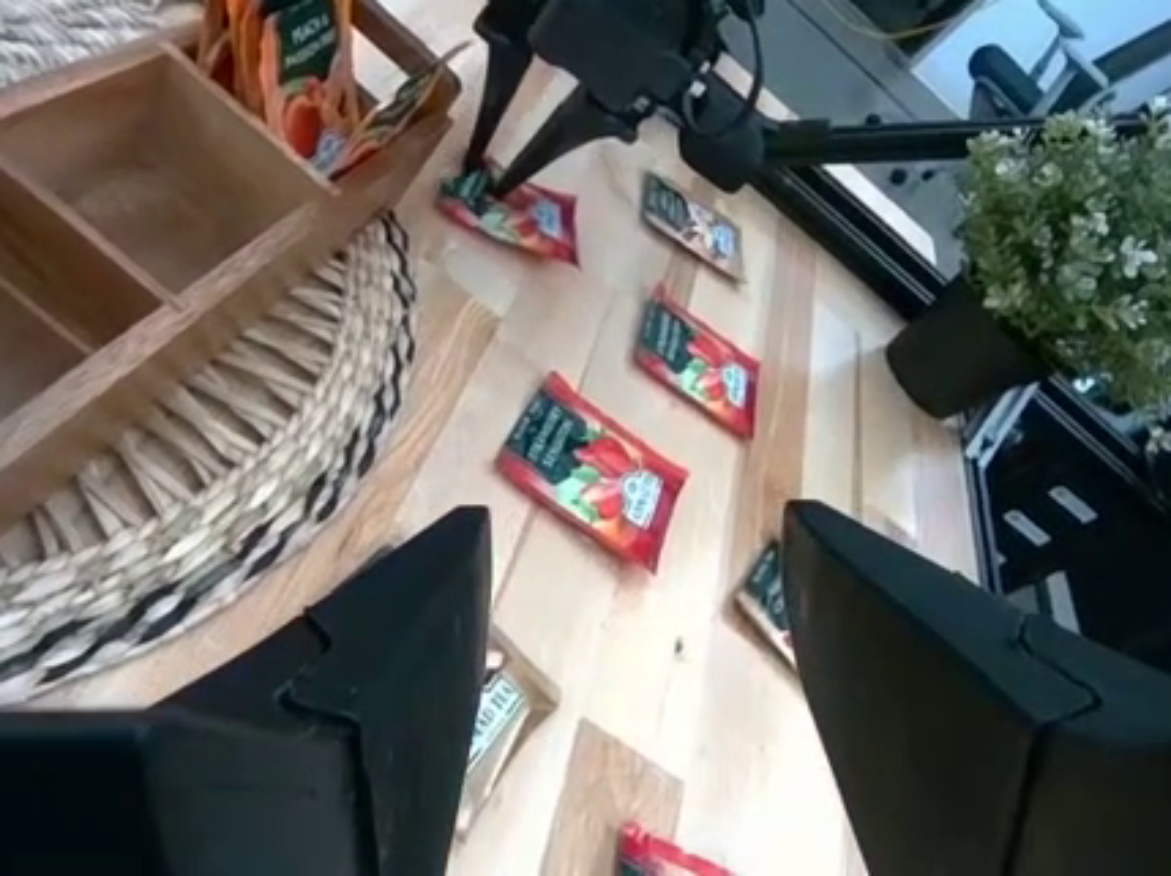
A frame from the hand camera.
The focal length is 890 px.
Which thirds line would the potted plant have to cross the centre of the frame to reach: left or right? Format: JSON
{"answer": "left"}
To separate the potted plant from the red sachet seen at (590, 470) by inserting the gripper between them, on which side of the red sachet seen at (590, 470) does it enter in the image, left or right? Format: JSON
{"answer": "right"}
